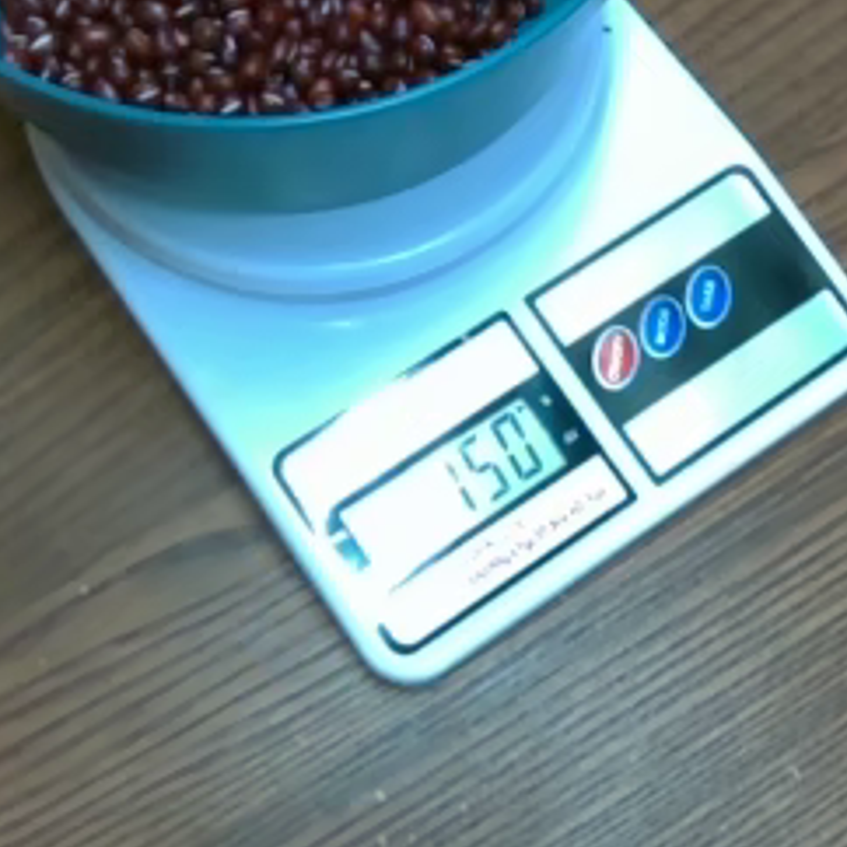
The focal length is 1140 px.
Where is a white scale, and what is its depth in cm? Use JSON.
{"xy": [488, 358], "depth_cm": 27.1}
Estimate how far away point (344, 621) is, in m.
0.259
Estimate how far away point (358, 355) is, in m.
0.269
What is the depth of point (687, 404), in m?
0.274
